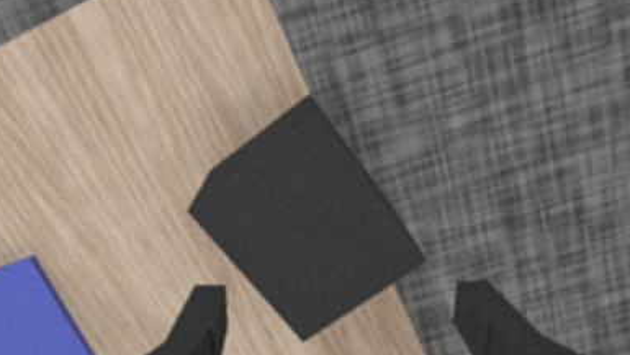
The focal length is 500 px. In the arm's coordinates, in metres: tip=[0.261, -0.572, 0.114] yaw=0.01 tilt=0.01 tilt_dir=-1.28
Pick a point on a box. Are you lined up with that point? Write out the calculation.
Box: pixel (305, 221)
Spot straight below the gripper: (317, 194)
Gap right in the picture ≈ -0.006 m
Gap up in the picture ≈ -0.014 m
Picture right, in the arm's axes = (cos(yaw), sin(yaw)) = (cos(0.01), sin(0.01)) = (1.000, 0.010)
Picture up, in the arm's axes = (-sin(yaw), cos(yaw)) = (-0.010, 1.000)
Move = gap right × picture right + gap up × picture up = -0.006 × (1.000, 0.010) + (-0.014) × (-0.010, 1.000) = (-0.006, -0.014) m
New position = tip + move = (0.261, -0.572) + (-0.006, -0.014) = (0.255, -0.586) m
Length of the move = √((-0.006)² + (-0.014)²) = 0.015 m
Lined up (within 0.02 m)? 0.015 < 0.02, so yes
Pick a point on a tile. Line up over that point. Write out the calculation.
Tile: pixel (9, 328)
Spot straight below the gripper: (317, 194)
Gap right in the picture ≈ -0.210 m
Gap up in the picture ≈ -0.115 m
Picture right, in the arm's axes = (cos(yaw), sin(yaw)) = (cos(0.01), sin(0.01)) = (1.000, 0.010)
Picture up, in the arm's axes = (-sin(yaw), cos(yaw)) = (-0.010, 1.000)
Move = gap right × picture right + gap up × picture up = -0.210 × (1.000, 0.010) + (-0.115) × (-0.010, 1.000) = (-0.209, -0.117) m
New position = tip + move = (0.261, -0.572) + (-0.209, -0.117) = (0.052, -0.689) m
Length of the move = √((-0.209)² + (-0.117)²) = 0.240 m
Lined up before the move (within 0.02 m)? 0.240 ≥ 0.02, so no
